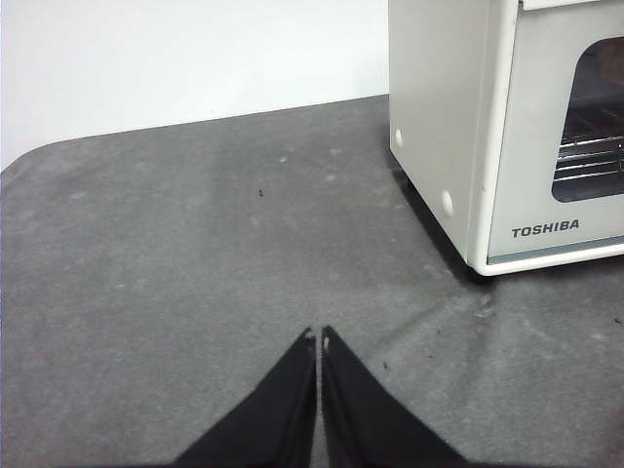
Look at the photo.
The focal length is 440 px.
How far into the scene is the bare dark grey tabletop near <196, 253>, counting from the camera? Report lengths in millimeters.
383 mm
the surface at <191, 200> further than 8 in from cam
yes
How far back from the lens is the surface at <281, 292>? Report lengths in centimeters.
32.8 cm
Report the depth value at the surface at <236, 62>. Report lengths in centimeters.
65.7 cm
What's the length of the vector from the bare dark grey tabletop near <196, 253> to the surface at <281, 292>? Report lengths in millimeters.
99 mm
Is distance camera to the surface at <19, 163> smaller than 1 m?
yes
